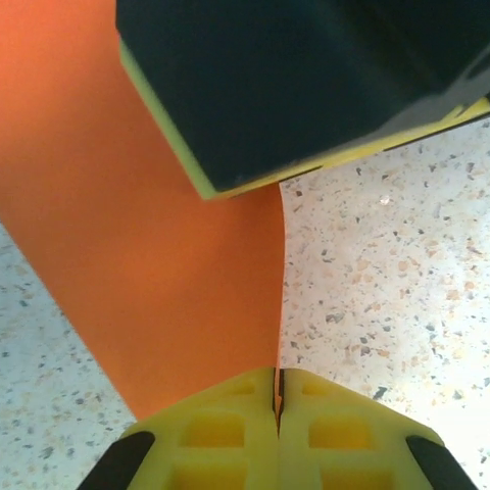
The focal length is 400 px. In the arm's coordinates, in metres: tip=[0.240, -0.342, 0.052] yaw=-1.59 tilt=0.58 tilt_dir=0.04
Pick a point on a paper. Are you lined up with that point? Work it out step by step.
Paper: pixel (132, 235)
Going straight down, the gripper lands at: (285, 359)
Offset right in the picture ≈ -0.054 m
Offset up in the picture ≈ 0.042 m
Picture right, in the arm's axes = (cos(yaw), sin(yaw)) = (cos(-1.59), sin(-1.59)) = (-0.019, -1.000)
Picture up, in the arm's axes = (-sin(yaw), cos(yaw)) = (1.000, -0.019)
Move = offset right · picture right + offset up · picture up = -0.054 · (-0.019, -1.000) + 0.042 · (1.000, -0.019) = (0.043, 0.053) m
New position = tip + move = (0.240, -0.342) + (0.043, 0.053) = (0.283, -0.289) m
Length of the move = √(0.043² + 0.053²) = 0.068 m
Lined up (within 0.02 m)? 0.068 ≥ 0.02, so no
